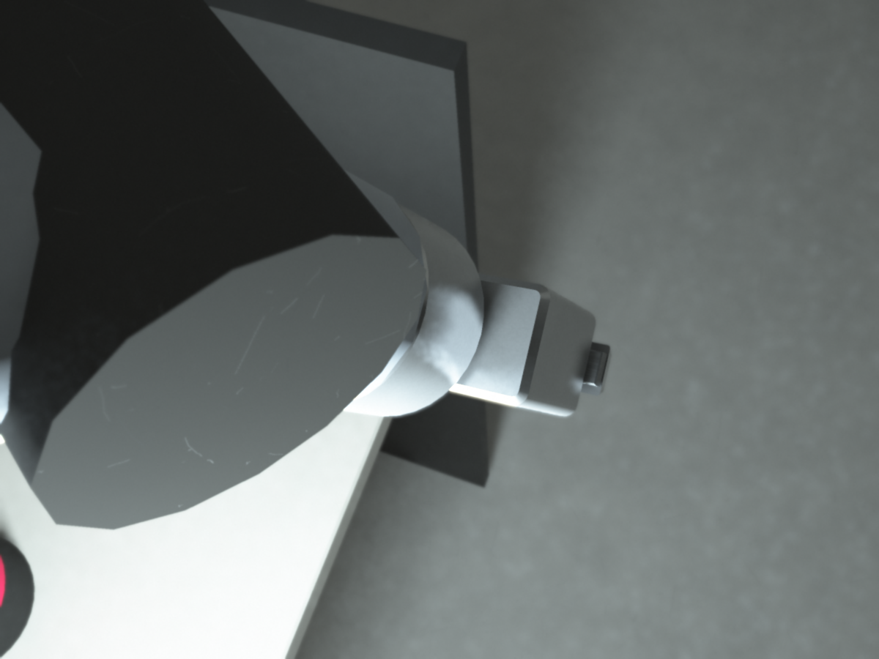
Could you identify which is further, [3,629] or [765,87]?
[765,87]

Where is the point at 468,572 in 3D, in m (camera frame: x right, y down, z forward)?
(0.039, 0.330, 1.303)

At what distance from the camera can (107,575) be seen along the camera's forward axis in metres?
0.61

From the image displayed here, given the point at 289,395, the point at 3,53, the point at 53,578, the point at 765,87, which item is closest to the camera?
the point at 3,53

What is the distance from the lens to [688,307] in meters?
1.44

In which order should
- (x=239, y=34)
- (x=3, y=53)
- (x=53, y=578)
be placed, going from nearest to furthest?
(x=3, y=53) → (x=239, y=34) → (x=53, y=578)

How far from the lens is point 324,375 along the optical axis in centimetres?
19.6

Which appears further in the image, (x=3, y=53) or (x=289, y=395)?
(x=289, y=395)

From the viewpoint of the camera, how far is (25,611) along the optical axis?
1.953 feet

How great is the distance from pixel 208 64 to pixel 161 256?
0.05 metres

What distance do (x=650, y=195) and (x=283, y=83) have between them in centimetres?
103.3

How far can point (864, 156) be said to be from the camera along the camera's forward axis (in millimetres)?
1518

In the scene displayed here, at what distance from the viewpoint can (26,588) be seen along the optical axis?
0.60 meters

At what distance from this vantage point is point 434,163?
1.957 feet

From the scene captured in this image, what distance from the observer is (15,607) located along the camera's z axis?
584 millimetres

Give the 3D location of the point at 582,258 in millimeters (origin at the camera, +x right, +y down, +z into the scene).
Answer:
(221, -110, 1478)

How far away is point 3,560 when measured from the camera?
579 mm

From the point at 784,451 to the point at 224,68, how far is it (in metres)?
1.30

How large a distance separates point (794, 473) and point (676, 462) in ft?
0.53

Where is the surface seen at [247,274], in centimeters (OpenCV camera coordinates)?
(-3.0, -0.8, 14.8)

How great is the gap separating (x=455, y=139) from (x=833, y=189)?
112.0 cm

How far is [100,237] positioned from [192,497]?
2.87 inches
